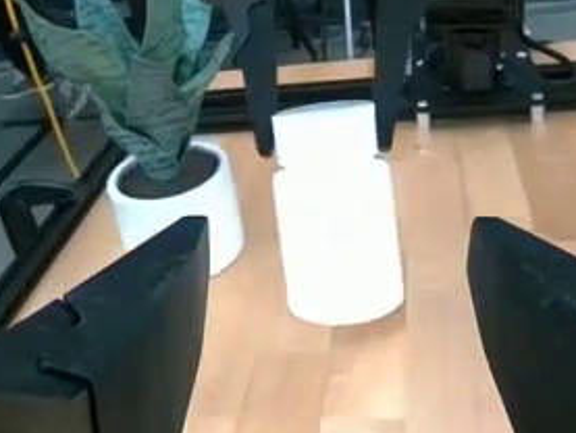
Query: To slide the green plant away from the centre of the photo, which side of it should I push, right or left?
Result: right
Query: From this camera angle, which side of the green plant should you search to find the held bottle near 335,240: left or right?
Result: right
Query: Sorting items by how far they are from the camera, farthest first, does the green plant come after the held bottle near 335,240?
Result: no
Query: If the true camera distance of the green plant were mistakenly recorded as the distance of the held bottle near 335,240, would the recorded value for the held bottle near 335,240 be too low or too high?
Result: too high
